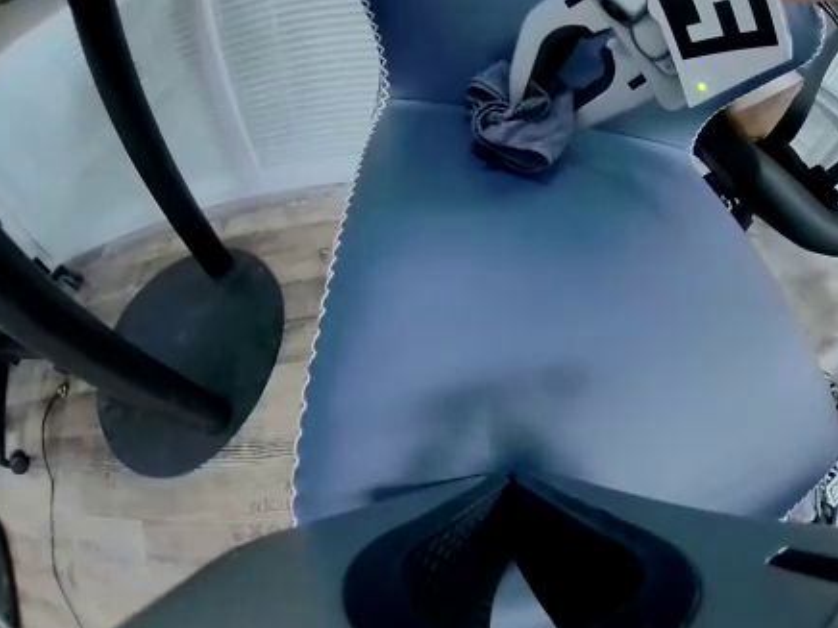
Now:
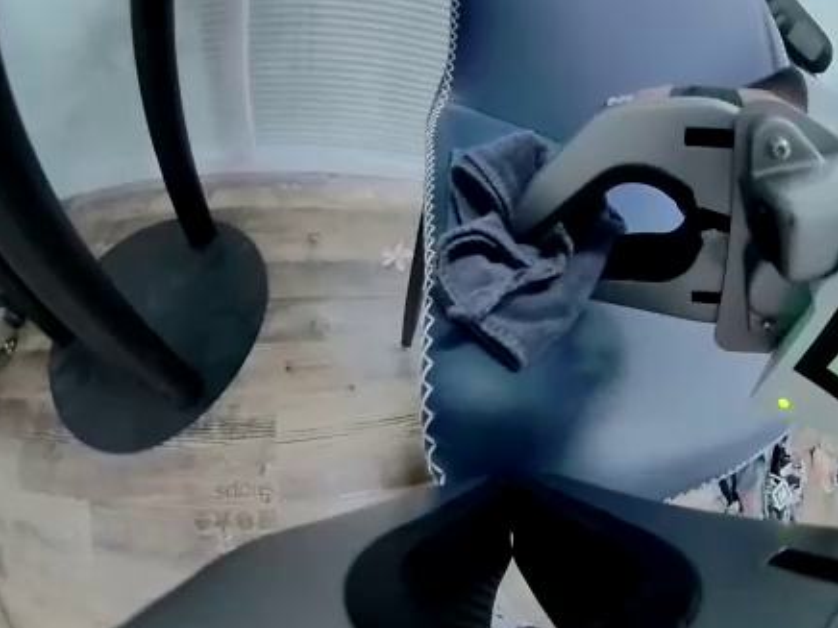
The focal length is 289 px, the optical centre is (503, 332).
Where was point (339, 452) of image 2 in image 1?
hidden
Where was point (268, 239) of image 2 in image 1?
[281, 260]
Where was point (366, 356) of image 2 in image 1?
hidden
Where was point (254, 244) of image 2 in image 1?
[268, 268]
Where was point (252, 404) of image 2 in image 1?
[276, 424]
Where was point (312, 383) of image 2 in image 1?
hidden
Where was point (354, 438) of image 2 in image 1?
hidden
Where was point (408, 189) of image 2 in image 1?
hidden
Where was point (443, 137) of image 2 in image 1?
[381, 141]
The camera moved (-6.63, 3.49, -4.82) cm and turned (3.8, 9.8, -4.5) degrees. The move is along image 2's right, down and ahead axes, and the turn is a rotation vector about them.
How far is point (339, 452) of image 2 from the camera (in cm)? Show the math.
Same point in image 1: hidden, so can't triangulate
Depth by eye: about 42.5 cm
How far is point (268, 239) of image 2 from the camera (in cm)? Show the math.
Same point in image 1: (281, 260)
Lens distortion: too large to triangulate
Depth by eye: about 55.3 cm
